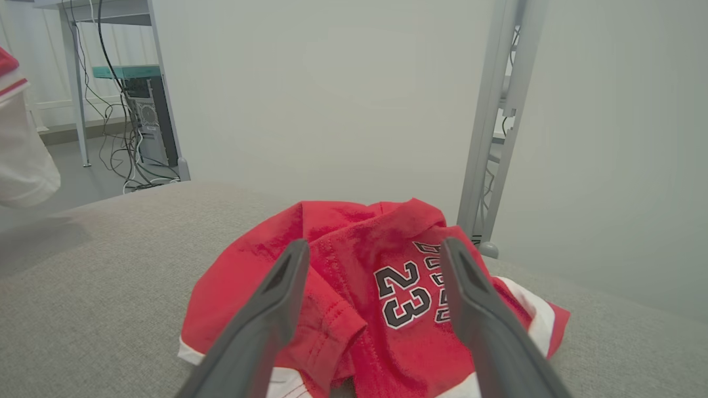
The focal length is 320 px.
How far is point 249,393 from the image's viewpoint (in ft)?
0.202

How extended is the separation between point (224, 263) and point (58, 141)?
248.7 cm

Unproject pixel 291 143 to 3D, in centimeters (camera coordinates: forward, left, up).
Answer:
(81.0, 15.6, 13.6)

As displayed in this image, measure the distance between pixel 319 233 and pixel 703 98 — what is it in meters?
0.537

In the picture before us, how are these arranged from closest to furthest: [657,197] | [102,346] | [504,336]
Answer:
[504,336] → [102,346] → [657,197]

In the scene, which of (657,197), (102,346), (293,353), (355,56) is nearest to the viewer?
(293,353)

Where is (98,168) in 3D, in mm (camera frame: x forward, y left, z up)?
(1620, 1261, 149)

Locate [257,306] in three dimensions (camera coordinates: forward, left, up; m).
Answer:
(0.077, 0.023, -0.025)

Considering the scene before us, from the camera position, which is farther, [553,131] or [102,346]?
[553,131]

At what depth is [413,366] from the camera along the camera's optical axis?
17.3 cm

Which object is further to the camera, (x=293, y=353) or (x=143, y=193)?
(x=143, y=193)

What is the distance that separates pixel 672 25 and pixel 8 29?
104.50 inches

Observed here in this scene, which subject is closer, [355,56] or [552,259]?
[552,259]

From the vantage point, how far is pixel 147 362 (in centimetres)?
21.3

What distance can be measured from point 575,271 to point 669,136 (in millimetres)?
258

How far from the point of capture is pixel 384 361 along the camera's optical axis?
17.5cm

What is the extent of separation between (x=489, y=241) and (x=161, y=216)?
0.555 meters

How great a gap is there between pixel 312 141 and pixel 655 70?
2.048 ft

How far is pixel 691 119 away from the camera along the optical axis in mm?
398

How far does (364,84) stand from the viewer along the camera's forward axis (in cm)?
64.8

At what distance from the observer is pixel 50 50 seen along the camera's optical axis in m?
1.848

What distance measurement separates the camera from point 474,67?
529 mm

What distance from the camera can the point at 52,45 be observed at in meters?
1.846
